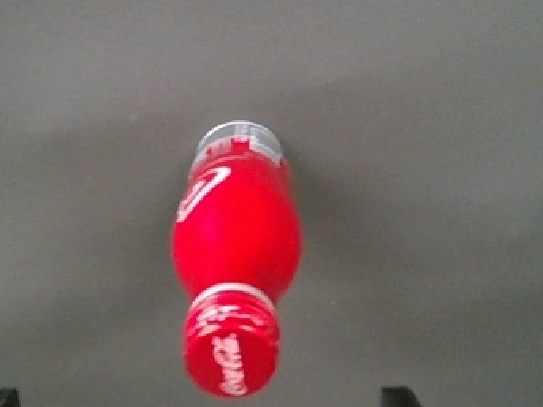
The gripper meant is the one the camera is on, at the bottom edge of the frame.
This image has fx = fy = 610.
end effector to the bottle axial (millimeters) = 63
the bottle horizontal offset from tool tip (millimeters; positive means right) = +11
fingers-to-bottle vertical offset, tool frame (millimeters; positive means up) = +29
